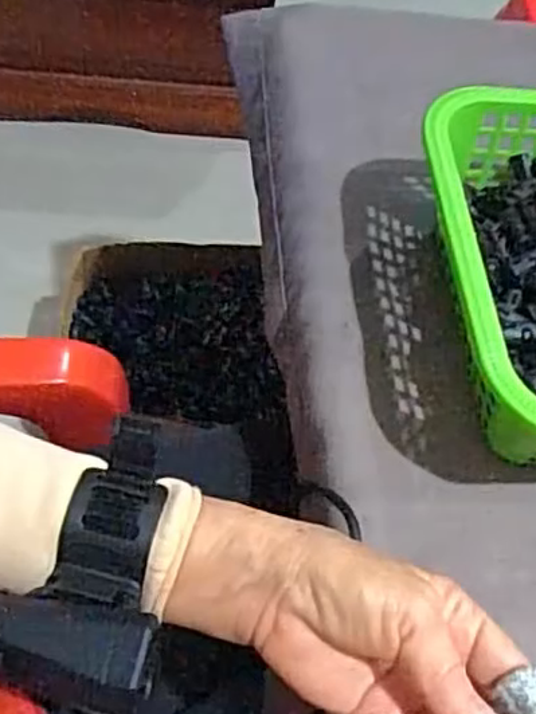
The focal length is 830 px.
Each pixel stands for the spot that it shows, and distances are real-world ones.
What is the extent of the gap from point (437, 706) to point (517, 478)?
146 mm

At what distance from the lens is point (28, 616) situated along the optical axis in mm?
306

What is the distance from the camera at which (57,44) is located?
1136 mm

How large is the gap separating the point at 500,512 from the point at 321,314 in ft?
0.457

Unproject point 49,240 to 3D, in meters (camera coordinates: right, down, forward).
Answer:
(-0.304, -0.160, 1.141)

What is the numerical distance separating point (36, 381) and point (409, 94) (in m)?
0.317

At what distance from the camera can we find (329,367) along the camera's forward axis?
43.8cm

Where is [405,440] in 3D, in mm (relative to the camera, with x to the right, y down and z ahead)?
(68, 42, 419)

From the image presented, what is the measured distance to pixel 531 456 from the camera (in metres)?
0.411

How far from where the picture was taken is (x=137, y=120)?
1241mm

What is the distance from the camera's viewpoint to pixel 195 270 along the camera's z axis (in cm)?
89.6

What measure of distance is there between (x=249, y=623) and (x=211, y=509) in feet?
0.154

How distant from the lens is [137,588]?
1.051ft

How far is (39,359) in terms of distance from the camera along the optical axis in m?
0.430

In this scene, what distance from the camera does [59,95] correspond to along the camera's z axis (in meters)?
1.200

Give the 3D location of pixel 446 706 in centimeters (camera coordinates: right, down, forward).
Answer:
(6.5, 12.8, 30.4)
